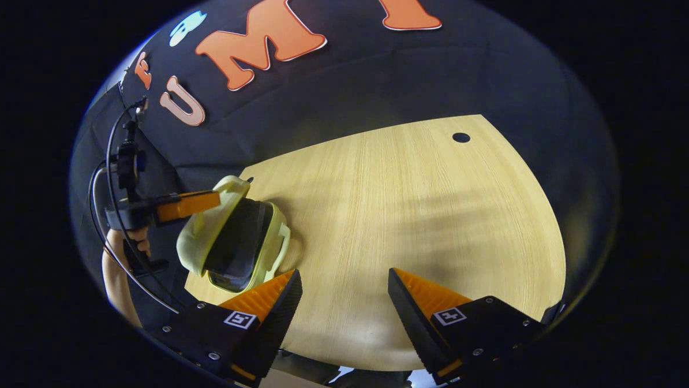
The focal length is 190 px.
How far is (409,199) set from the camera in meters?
0.386

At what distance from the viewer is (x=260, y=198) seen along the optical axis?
61.5 cm

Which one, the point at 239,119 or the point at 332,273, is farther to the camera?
the point at 239,119

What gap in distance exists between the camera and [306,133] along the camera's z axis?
24.70 inches

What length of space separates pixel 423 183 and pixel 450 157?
120mm

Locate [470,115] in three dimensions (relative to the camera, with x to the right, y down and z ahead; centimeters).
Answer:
(43.6, -30.7, 47.6)

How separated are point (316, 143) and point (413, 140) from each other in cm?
35.5

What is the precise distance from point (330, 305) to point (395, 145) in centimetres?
49.5

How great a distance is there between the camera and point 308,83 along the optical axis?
44.0 cm

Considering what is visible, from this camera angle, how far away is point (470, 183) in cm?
34.4

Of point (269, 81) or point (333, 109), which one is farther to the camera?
point (333, 109)

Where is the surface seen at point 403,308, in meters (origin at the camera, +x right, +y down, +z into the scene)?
(0.041, 0.088, 0.101)

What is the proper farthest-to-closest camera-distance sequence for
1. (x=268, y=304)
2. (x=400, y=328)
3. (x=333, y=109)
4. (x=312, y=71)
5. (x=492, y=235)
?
(x=333, y=109), (x=312, y=71), (x=492, y=235), (x=400, y=328), (x=268, y=304)

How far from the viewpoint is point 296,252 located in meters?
0.406

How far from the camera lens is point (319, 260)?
368mm

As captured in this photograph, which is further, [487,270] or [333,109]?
[333,109]

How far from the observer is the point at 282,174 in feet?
2.163

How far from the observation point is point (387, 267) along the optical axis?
1.006ft

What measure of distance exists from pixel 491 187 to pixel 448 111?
338 mm

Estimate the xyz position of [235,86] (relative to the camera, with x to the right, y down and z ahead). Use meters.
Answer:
(-0.337, -0.383, 0.415)

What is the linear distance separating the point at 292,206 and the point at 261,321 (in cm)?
46.3

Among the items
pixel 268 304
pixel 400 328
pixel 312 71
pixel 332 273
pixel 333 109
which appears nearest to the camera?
pixel 268 304

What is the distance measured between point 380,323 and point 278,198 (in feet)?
1.610
